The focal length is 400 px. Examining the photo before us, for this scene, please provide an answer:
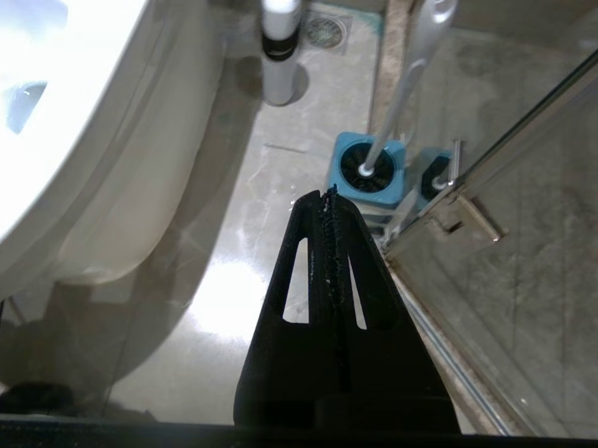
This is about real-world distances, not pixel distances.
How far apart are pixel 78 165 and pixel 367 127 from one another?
56.3 cm

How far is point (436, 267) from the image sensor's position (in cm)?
58.2

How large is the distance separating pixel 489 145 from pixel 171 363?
524mm

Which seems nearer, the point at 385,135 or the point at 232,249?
the point at 385,135

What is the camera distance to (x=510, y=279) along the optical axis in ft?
2.161

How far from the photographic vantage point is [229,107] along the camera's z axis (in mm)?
729

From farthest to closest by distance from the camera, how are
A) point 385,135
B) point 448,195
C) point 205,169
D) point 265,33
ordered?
point 205,169
point 265,33
point 385,135
point 448,195

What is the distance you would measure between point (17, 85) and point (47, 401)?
16.91 inches

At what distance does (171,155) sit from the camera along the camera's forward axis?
0.576 metres

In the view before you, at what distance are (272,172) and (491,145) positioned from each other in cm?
42.5

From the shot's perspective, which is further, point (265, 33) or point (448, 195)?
point (265, 33)

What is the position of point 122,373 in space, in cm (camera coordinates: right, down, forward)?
(-26.9, 22.7, 60.0)

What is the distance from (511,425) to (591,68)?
1.757 ft

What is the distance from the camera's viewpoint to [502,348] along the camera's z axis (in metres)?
0.632

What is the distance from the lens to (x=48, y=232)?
0.306 metres

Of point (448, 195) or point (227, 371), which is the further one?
point (227, 371)

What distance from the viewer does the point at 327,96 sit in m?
0.765

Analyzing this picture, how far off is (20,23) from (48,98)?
0.246 meters

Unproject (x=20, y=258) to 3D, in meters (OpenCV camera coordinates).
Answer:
(-0.210, 0.026, 0.294)

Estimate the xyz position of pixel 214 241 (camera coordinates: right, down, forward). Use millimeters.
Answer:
(-142, 28, 666)

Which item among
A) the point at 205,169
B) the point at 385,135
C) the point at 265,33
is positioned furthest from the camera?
the point at 205,169

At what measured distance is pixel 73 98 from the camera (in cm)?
29.9

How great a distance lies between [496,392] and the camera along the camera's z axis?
60.8 cm
